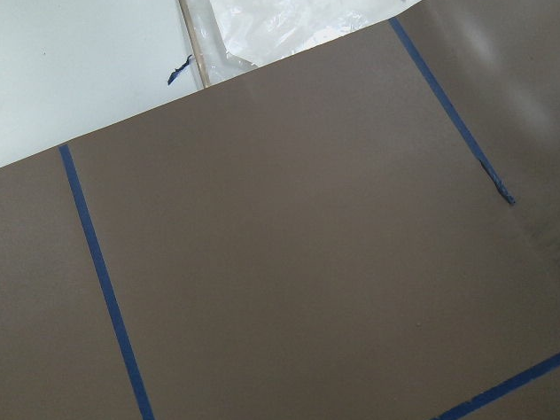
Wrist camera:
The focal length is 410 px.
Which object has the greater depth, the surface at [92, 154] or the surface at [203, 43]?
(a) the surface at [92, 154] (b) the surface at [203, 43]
(b)
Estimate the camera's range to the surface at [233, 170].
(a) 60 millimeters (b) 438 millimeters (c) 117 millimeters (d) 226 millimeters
(b)
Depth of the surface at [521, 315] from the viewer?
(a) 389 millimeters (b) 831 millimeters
(a)
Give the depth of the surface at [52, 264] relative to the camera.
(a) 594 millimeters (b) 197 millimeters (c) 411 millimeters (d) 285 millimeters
(c)
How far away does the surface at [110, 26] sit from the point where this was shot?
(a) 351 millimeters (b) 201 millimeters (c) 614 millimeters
(c)
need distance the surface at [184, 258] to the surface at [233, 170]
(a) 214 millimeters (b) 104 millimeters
(b)
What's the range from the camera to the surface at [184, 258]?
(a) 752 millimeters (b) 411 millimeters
(b)
